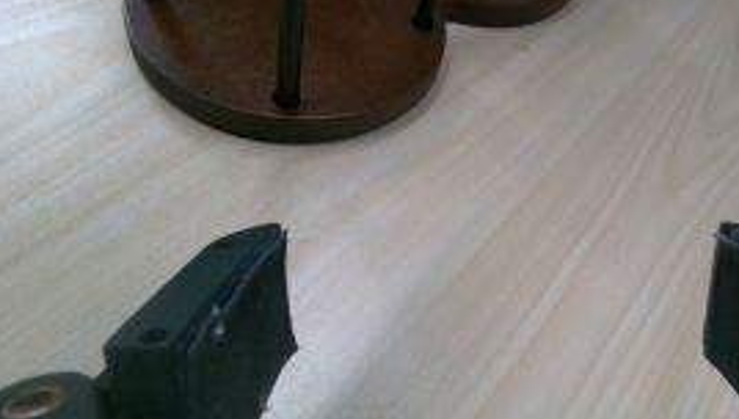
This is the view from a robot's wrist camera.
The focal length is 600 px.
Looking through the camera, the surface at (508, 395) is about 14.7 cm away.
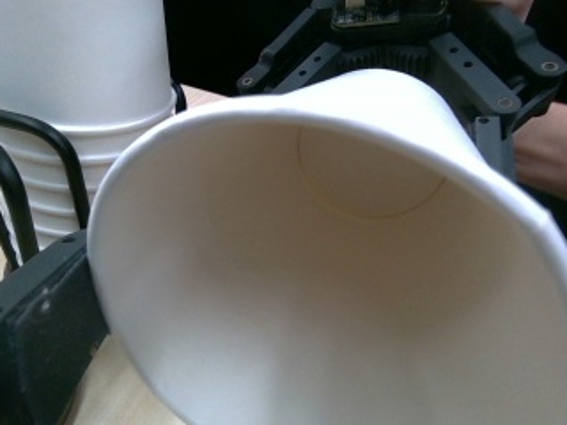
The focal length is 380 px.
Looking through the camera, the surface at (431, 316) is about 8.1 cm away.
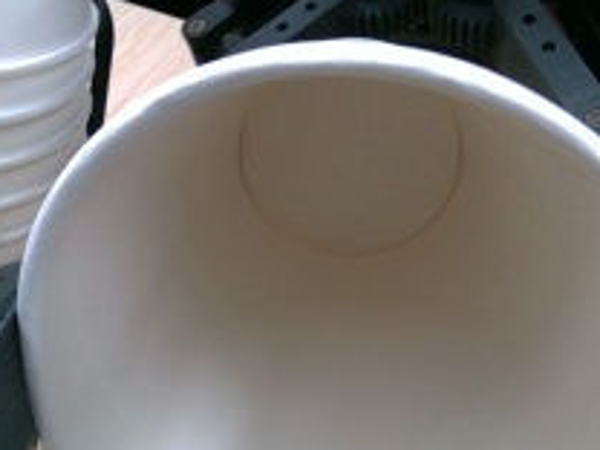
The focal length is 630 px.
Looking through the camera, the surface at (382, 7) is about 17.3 cm away.
